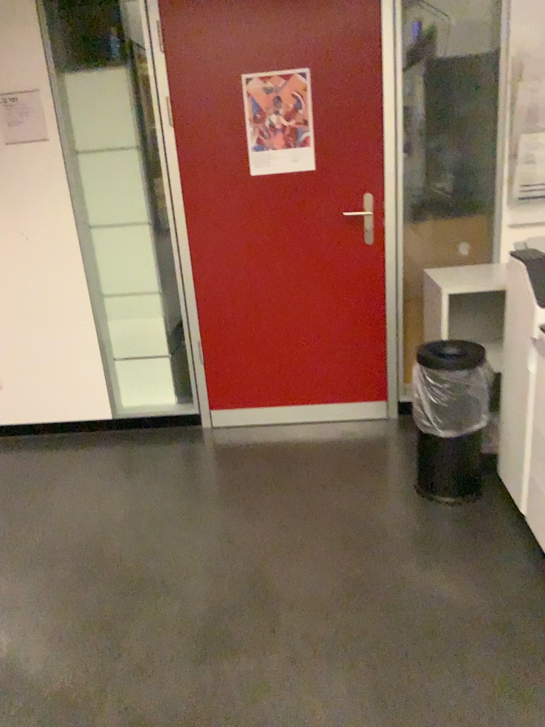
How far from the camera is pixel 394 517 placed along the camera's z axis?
233 centimetres

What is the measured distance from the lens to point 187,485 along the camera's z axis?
2680mm

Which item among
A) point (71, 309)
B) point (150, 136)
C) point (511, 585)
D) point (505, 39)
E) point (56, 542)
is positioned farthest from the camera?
point (71, 309)

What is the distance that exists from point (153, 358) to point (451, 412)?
1.63 metres

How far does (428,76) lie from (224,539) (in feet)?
7.12

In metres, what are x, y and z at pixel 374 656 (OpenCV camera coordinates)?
(0.29, 0.84, 1.71)

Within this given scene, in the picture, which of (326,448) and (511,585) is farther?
(326,448)

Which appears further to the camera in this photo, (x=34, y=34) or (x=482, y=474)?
(x=34, y=34)

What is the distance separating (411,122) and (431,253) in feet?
2.02

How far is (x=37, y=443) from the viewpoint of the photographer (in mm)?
3195

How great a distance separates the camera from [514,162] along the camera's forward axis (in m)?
2.67

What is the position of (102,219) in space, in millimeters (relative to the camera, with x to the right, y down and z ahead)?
(-839, -679, 3012)

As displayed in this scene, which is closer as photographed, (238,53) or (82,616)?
(82,616)

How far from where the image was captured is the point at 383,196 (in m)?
2.79

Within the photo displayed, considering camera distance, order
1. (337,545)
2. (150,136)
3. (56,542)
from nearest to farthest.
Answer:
(337,545), (56,542), (150,136)

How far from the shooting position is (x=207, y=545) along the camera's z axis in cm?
225

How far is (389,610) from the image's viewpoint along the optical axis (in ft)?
6.11

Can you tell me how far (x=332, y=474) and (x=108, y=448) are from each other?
117 centimetres

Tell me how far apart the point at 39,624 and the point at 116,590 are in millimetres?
254

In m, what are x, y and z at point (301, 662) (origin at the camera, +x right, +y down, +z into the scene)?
(0.08, 0.86, 1.71)

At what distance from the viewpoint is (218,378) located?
3.13 m

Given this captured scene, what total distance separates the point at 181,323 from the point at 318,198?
0.94 metres

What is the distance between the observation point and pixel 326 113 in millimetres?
2689
